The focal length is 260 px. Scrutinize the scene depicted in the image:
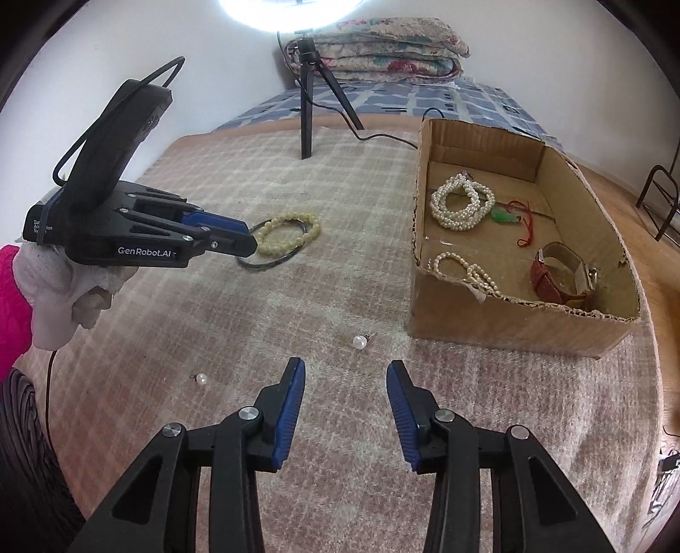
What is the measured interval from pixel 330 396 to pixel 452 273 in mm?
121

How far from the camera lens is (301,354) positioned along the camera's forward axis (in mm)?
167

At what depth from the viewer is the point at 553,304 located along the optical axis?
0.094 meters

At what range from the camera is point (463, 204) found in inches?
9.03

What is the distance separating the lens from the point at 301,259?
0.216 metres

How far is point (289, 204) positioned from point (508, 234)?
225mm

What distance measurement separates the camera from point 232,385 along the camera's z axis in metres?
0.160

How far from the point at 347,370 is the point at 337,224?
0.137 meters

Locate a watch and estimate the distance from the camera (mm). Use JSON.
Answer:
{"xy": [561, 272], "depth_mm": 166}

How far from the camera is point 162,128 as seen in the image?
48.1 centimetres

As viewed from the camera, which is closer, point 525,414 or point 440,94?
point 525,414

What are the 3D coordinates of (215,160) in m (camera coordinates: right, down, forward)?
(-0.234, -0.252, 0.398)

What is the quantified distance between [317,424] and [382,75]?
3.794 feet

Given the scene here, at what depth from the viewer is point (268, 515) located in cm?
10.8

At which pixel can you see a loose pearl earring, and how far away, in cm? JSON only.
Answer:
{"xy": [359, 341], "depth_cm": 16.1}

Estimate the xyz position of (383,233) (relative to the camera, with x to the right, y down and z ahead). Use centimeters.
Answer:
(3.6, -5.4, 22.3)

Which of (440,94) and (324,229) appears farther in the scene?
(440,94)

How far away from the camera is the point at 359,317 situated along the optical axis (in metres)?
0.179

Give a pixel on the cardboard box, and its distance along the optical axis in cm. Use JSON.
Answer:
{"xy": [510, 323], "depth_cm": 11.5}

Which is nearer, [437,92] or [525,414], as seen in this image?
[525,414]
